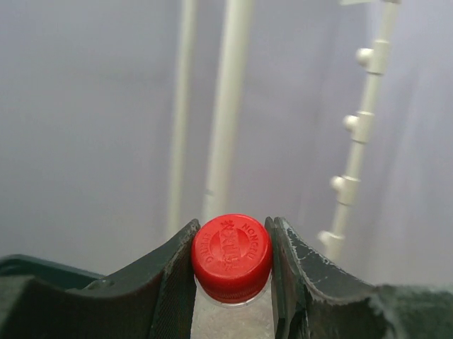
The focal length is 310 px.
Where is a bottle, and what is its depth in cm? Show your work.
Position in the image: (232, 250)
Edges: (195, 276), (269, 276)
Apparent size = 269 − 195 = 74 px
Physical size ≈ 2.7 cm
Depth = focal length × physical size ÷ apparent size = 310 × 2.7 ÷ 74 = 11.3 cm
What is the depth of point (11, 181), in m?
0.59
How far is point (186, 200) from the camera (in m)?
0.85
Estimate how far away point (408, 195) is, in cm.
83.6
